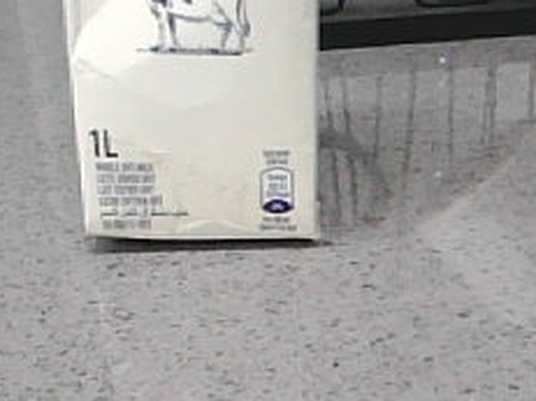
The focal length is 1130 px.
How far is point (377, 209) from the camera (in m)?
0.386
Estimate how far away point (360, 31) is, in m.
0.579
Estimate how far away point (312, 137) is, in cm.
34.2
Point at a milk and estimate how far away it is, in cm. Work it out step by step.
Position in the image: (191, 47)
Endpoints: (66, 45), (316, 45)
Apparent span = 316 − 66 = 250 px
True span ≈ 7.2 cm
Distance from the camera = focal length × true span / apparent span = 1130 × 7.2 / 250 = 32.5 cm
